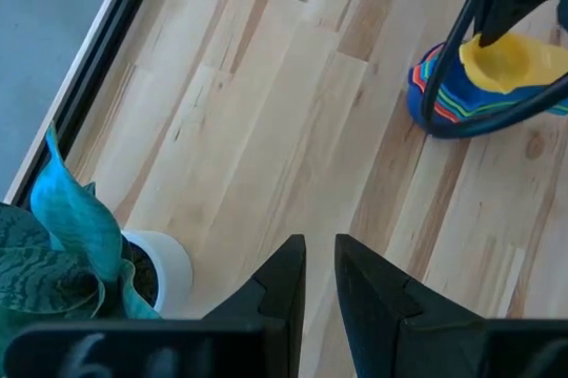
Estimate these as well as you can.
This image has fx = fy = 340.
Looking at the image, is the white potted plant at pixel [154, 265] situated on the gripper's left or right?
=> Left
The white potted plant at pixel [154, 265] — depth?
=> ~11.4 inches
